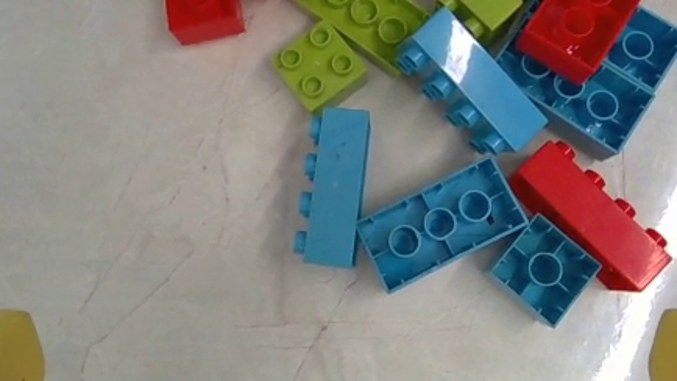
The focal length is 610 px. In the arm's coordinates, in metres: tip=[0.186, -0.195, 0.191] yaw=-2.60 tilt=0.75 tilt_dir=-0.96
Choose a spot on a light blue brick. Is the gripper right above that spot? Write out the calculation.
Light blue brick: pixel (337, 185)
Where the gripper would land: (368, 313)
Error right in the image ≈ -0.011 m
Error up in the image ≈ 0.050 m
Image right, in the arm's axes = (cos(yaw), sin(yaw)) = (cos(-2.60), sin(-2.60)) = (-0.857, -0.516)
Image up, in the arm's axes = (-sin(yaw), cos(yaw)) = (0.516, -0.857)
Move = error right · image right + error up · image up = -0.011 · (-0.857, -0.516) + 0.050 · (0.516, -0.857) = (0.035, -0.037) m
Target = tip + move = (0.186, -0.195) + (0.035, -0.037) = (0.221, -0.232) m
Distance to move = √(0.035² + (-0.037)²) = 0.051 m
Lined up (within 0.02 m)? 0.051 ≥ 0.02, so no
